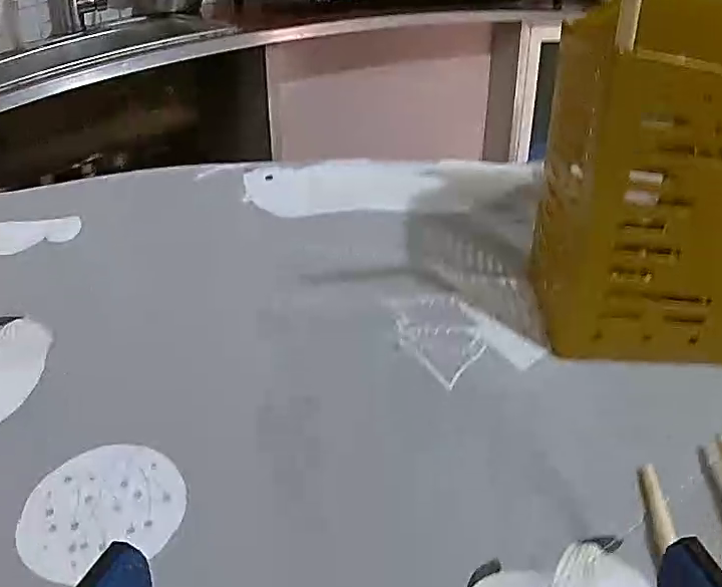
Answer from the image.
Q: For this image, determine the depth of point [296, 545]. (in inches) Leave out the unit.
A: 7.0
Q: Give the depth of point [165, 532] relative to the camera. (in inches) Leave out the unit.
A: 7.1
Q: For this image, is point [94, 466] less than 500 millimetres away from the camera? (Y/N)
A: Y
